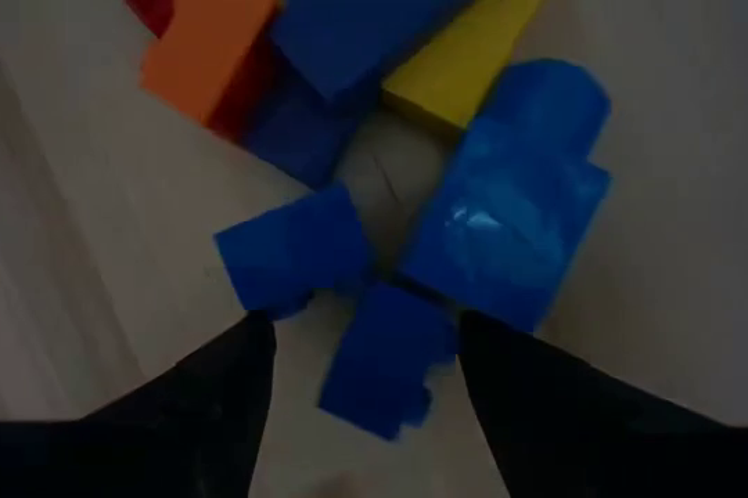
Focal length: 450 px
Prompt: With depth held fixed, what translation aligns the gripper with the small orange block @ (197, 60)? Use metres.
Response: Left 0.042 m; up 0.062 m.

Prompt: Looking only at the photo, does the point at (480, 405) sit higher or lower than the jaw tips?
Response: Lower.

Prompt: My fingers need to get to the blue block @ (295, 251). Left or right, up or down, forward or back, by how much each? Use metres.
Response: Left 0.019 m; up 0.021 m; back 0.002 m.

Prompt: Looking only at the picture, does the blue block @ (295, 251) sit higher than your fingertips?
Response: Yes.

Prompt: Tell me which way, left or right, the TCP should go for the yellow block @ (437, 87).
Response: Right.

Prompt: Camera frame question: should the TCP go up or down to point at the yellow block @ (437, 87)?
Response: Up.

